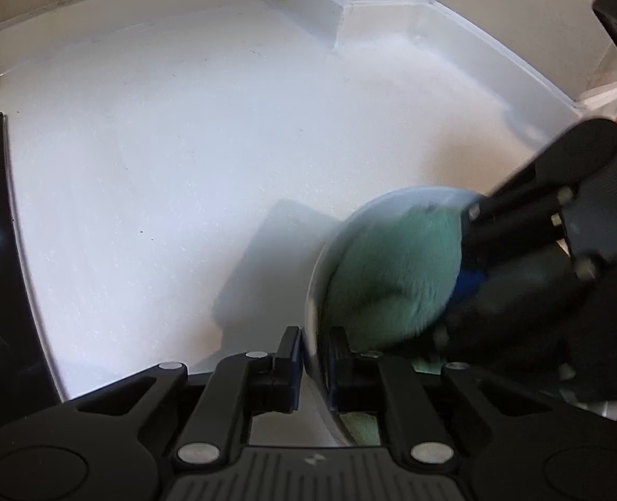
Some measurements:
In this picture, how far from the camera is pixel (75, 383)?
approximately 17.7 centimetres
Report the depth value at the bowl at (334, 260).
approximately 17.6 centimetres
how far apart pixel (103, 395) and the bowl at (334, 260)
approximately 11.9 centimetres
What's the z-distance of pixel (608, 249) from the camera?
approximately 10.1 centimetres
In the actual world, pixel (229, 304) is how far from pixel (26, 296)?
approximately 12.9 centimetres
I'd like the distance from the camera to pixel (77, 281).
approximately 21.1 centimetres
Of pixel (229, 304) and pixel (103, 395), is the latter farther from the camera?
nope
